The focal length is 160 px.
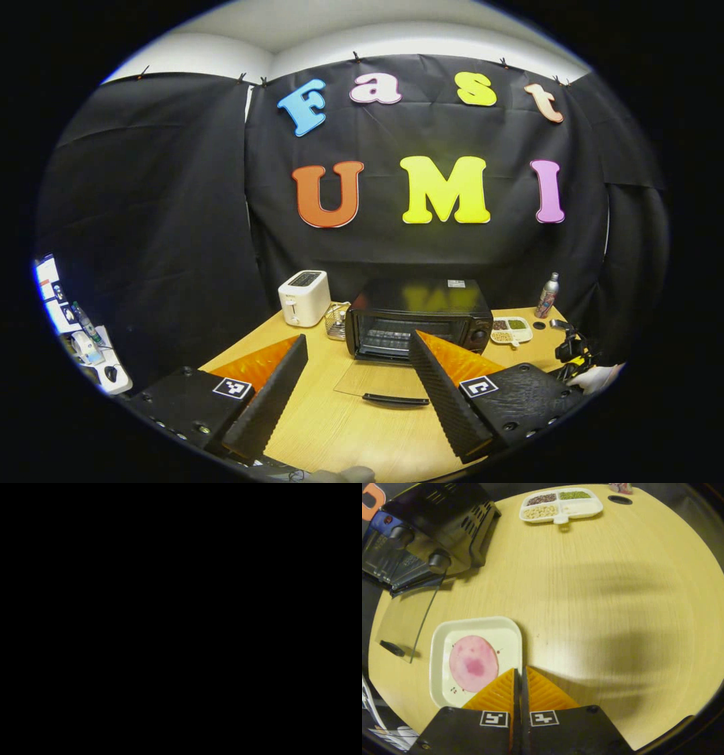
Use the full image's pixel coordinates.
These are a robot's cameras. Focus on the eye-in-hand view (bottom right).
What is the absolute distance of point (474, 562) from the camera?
0.210 meters

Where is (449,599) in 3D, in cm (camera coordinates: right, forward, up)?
(-16.1, 22.5, 3.8)

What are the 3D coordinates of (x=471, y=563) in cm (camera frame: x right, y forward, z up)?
(-10.5, 19.5, 9.4)

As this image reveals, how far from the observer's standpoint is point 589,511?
18.3 centimetres

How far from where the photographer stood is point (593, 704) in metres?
0.123

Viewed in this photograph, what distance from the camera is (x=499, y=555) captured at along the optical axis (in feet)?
0.726

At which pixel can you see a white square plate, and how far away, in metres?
(508, 642), 0.166 metres

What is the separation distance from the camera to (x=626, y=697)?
0.116 metres

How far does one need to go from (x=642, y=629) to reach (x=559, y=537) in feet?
0.597

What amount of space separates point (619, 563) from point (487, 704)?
0.209 meters

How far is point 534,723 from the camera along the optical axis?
62 millimetres

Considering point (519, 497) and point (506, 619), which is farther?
point (519, 497)

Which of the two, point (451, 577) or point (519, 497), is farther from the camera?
point (519, 497)

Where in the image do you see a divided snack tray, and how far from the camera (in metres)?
[561, 505], 0.205 metres

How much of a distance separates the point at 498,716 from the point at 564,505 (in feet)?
1.089

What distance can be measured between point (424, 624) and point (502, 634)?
0.611 ft

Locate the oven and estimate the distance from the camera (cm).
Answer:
(426,526), 10.5 cm

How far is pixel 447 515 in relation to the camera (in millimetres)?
129

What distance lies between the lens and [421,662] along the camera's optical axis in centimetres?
20.3

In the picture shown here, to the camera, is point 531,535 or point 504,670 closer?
point 504,670
